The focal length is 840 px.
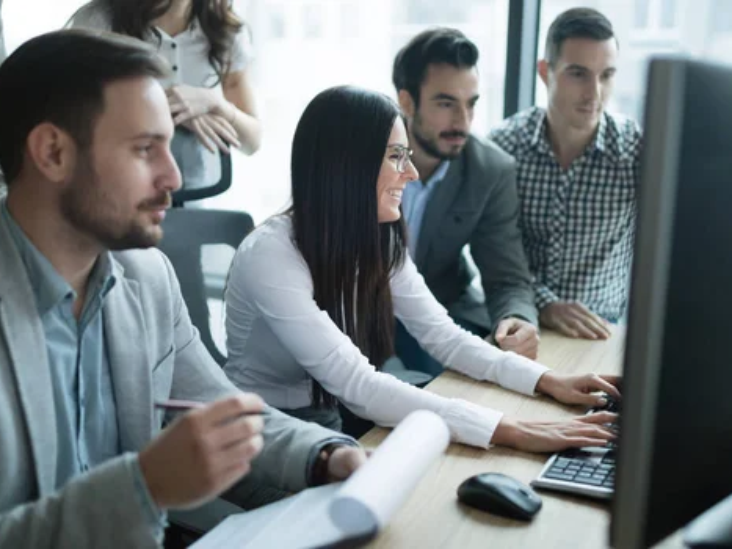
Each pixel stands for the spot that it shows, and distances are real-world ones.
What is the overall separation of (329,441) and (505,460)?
0.26 m

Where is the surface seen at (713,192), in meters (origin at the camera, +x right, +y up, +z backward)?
(0.27, 0.06, -0.65)

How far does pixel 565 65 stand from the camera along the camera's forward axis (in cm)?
227

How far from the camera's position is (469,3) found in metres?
2.75

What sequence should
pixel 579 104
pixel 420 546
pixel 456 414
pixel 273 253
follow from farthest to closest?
pixel 579 104 > pixel 273 253 > pixel 456 414 > pixel 420 546

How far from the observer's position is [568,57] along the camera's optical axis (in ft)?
7.43

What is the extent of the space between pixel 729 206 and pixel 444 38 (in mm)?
1673

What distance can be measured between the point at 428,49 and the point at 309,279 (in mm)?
1001

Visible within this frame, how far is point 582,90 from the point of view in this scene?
7.40ft

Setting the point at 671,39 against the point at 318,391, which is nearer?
the point at 318,391

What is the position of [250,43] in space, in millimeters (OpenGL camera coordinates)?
(-308, 614, -2238)

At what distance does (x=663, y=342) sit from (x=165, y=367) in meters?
0.76

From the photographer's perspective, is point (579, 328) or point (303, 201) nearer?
point (303, 201)

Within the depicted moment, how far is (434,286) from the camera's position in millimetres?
2304

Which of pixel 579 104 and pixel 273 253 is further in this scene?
pixel 579 104

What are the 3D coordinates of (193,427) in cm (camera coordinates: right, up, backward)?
(-17, -15, -81)

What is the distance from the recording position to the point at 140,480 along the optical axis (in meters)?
0.83

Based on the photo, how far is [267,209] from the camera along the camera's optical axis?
10.8ft

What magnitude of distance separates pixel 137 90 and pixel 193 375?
434 mm

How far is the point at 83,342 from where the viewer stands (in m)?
1.07

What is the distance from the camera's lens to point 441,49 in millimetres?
2241

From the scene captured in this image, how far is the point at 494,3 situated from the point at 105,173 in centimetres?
203

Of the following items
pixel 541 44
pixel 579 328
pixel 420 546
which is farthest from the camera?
pixel 541 44
